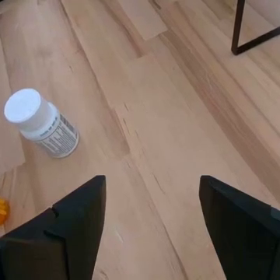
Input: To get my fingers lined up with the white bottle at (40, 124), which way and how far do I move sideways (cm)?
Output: Left by 11.0 cm.
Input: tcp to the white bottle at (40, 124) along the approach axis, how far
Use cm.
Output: 16.9 cm.
